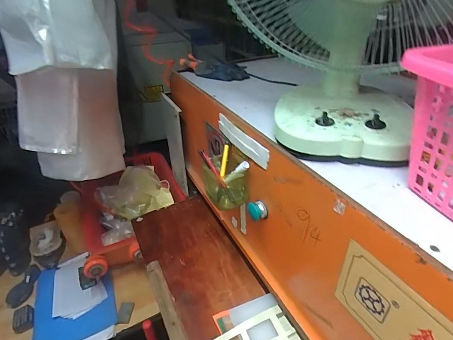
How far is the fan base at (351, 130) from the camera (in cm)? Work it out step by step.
Opposite edges: (273, 118), (411, 129)
Real size ~ 23.9 cm
Apparent size = sqrt((411 - 273)**2 + (129 - 118)**2) = 138 px
Focal length ~ 290 px
Distance = focal length * real size / apparent size = 290 * 23.9 / 138 = 50.2 cm
